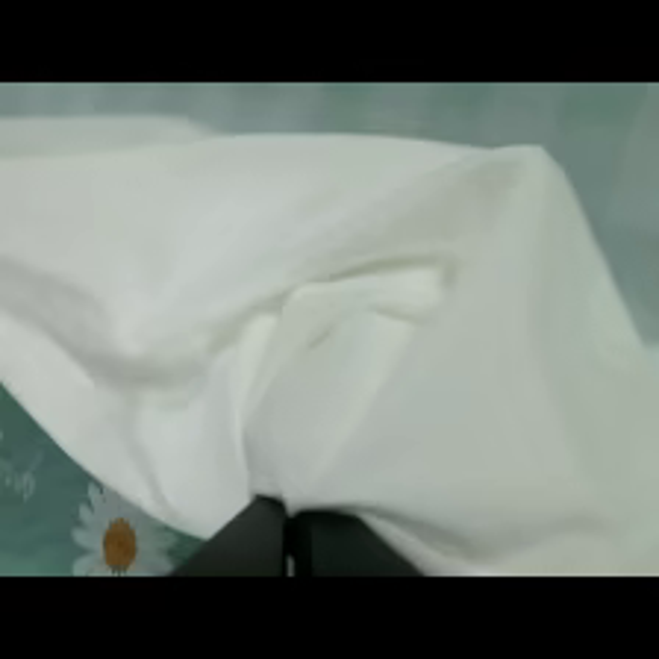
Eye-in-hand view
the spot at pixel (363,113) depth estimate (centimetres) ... 44.1
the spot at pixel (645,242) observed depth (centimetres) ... 33.7
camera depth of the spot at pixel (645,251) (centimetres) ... 33.7
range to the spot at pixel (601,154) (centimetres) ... 35.3
